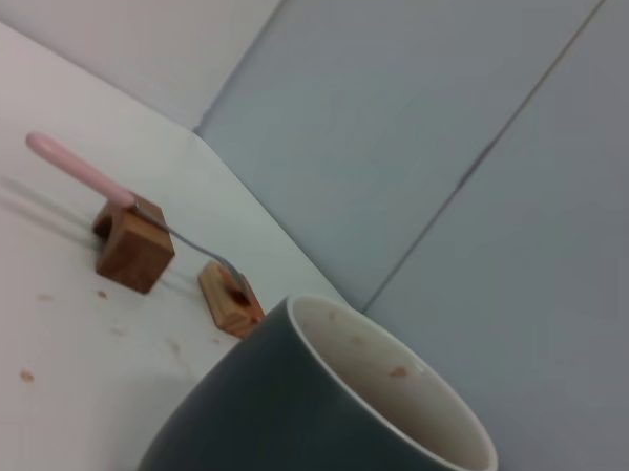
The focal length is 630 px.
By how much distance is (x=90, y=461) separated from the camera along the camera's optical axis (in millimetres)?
214

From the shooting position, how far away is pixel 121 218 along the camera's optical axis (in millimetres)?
335

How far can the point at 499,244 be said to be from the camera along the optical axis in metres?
0.536

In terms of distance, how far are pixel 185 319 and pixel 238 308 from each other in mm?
32

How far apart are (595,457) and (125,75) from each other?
646mm

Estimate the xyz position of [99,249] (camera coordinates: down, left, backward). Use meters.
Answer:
(0.008, 0.120, -0.358)

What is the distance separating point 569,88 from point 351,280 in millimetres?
261

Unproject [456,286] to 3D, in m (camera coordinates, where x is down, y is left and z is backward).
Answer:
(0.045, -0.123, -0.551)

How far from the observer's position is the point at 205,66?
0.820 metres

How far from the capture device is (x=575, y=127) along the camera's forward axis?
20.47 inches

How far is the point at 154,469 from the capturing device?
0.638 ft

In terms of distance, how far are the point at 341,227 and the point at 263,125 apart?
0.661ft

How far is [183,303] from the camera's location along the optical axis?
14.44 inches

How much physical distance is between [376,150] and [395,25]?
142mm

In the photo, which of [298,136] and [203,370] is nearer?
[203,370]

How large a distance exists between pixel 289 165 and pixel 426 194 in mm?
195

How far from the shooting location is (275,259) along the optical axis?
1.900ft

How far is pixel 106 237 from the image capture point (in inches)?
14.63

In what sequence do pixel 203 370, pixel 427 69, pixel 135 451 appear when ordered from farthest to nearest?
1. pixel 427 69
2. pixel 203 370
3. pixel 135 451

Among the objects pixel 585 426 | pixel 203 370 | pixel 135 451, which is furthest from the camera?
pixel 585 426

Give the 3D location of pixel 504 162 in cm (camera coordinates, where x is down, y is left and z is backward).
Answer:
(-6.4, -16.6, -55.4)

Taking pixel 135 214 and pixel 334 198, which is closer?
pixel 135 214

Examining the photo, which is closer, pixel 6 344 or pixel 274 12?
pixel 6 344
